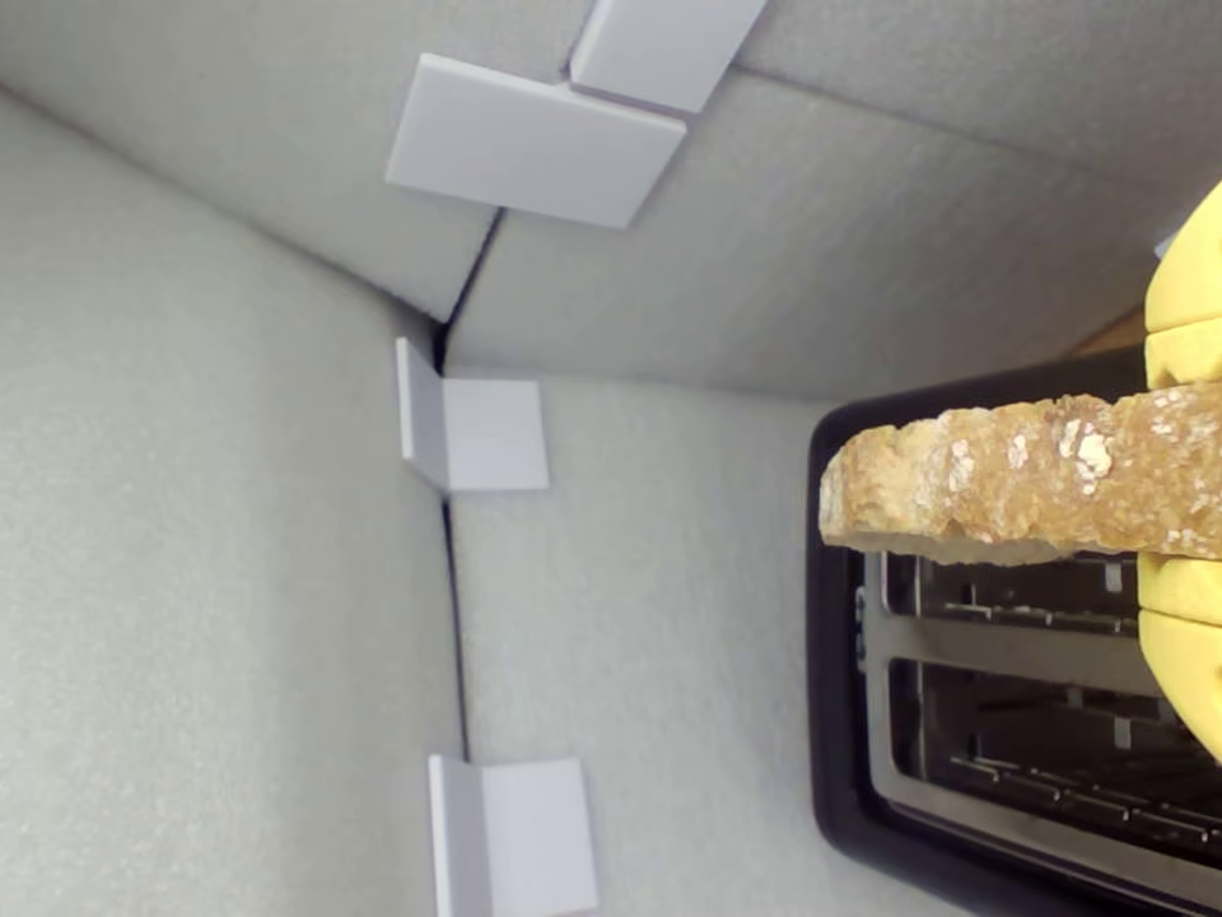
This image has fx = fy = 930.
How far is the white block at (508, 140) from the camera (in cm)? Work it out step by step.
Physical size: about 12.2 cm
Endpoints: (402, 116), (660, 174)
Apparent size = sqrt((660 - 402)^2 + (174 - 116)^2) = 264 px
Depth = focal length * physical size / apparent size = 930 * 12.2 / 264 = 43.0 cm
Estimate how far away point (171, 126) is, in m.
0.410
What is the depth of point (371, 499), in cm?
47.7
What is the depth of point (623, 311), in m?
0.577
